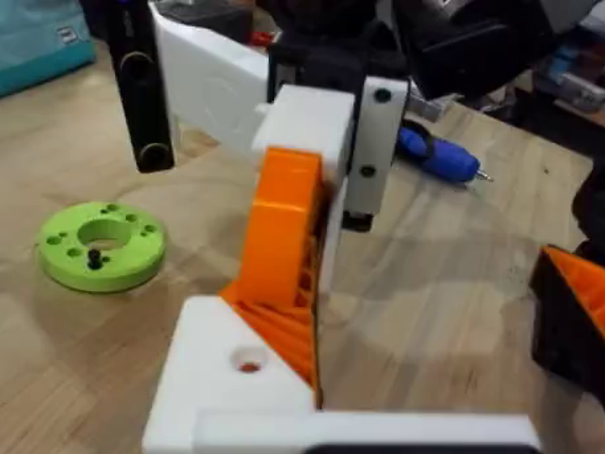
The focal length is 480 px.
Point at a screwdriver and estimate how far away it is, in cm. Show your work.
Location: (444, 159)
Edge pixels: (434, 174), (451, 142)
Apparent size = sqrt((451 - 434)^2 + (174 - 142)^2) = 36 px
True size ≈ 4.5 cm
Depth = focal length * true size / apparent size = 480 * 4.5 / 36 = 60.0 cm
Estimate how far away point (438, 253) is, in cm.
50.3
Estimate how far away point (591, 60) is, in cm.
165.7
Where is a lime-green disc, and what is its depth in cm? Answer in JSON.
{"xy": [111, 229], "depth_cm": 38.2}
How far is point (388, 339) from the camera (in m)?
0.387
